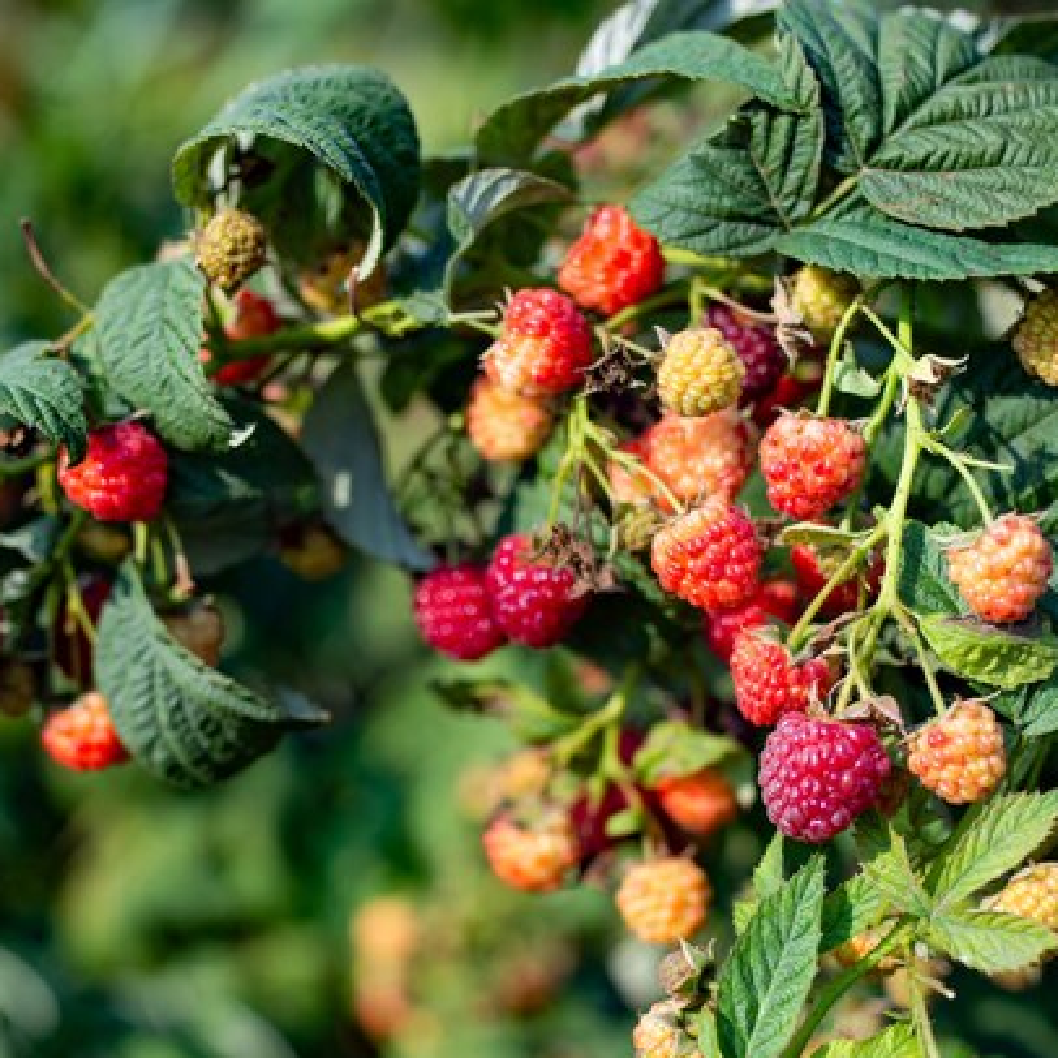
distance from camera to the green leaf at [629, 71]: 46 centimetres
